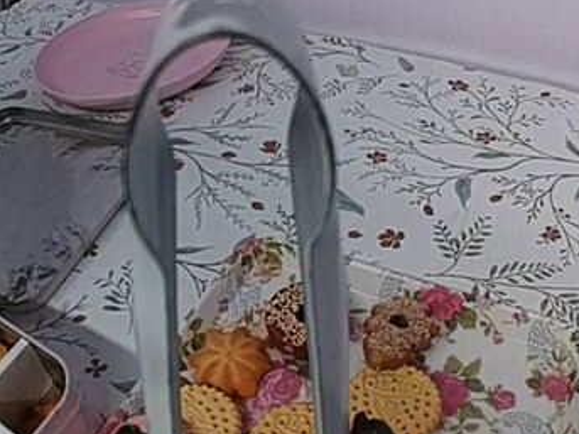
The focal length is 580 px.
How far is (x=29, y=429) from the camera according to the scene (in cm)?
25.6

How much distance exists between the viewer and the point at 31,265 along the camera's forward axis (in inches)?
13.86

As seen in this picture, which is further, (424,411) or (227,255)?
(227,255)

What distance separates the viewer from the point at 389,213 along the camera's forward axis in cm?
37.6

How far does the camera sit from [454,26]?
0.513 meters

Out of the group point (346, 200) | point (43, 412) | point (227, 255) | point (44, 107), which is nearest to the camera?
point (43, 412)

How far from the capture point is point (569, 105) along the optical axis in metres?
0.451

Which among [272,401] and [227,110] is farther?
[227,110]

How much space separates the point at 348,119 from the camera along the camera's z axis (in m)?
0.456

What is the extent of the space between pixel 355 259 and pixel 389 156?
0.103 metres

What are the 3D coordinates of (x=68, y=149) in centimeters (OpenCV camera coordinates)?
(-18.0, -5.3, 44.2)

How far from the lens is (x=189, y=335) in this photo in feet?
0.994

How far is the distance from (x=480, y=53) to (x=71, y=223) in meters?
0.399

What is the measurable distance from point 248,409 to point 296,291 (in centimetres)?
7.0

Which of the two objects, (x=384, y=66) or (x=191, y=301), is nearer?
(x=191, y=301)

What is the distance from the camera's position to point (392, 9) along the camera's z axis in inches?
20.90

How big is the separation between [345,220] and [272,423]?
15.5 centimetres

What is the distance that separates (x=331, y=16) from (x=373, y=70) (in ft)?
0.326

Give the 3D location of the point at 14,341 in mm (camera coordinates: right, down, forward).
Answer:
(-143, 69, 275)

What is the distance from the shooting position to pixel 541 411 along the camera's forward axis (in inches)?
10.44

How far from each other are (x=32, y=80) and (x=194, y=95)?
0.189 m

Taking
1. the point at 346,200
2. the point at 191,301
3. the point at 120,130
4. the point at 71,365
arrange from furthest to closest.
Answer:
the point at 120,130 → the point at 346,200 → the point at 191,301 → the point at 71,365

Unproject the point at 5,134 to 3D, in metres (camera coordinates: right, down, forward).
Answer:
(-0.252, -0.070, 0.466)
